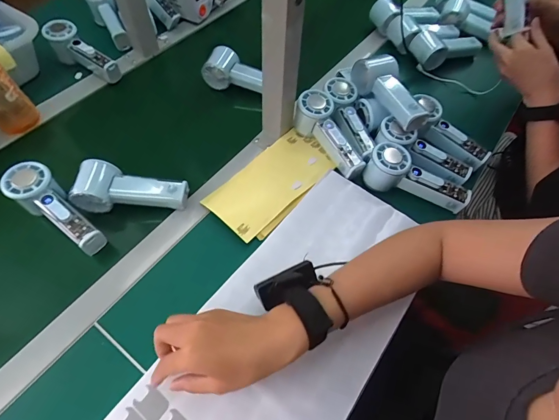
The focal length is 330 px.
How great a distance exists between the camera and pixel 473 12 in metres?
0.765

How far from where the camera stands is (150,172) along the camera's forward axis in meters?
0.764

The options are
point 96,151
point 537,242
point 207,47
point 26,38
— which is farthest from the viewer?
point 207,47

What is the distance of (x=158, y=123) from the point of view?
0.715 m

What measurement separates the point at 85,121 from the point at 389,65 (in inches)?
22.57

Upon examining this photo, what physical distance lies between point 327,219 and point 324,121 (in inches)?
6.18

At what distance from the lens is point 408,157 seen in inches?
19.47

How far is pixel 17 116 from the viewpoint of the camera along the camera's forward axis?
52.4 cm

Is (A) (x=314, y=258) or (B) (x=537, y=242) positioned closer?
(B) (x=537, y=242)

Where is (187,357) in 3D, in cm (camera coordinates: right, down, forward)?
(-8.2, 13.2, 29.6)

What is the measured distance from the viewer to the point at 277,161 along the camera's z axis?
0.557 meters

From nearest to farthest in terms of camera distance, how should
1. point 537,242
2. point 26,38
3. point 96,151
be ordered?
point 537,242
point 26,38
point 96,151

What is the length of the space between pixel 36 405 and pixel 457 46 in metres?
0.969

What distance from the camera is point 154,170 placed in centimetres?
76.6

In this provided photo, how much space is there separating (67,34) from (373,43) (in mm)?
642

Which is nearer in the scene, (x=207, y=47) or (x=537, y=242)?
(x=537, y=242)

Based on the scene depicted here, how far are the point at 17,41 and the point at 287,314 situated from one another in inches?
25.45

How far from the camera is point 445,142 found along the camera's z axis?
55.0cm

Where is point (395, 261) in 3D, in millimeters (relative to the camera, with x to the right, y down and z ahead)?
(126, 55, 360)

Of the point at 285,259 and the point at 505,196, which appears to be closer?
the point at 285,259

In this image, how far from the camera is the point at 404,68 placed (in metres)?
0.664

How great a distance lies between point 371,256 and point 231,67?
441mm

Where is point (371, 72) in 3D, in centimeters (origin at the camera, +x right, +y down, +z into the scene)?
(15.4, -23.1, 55.7)
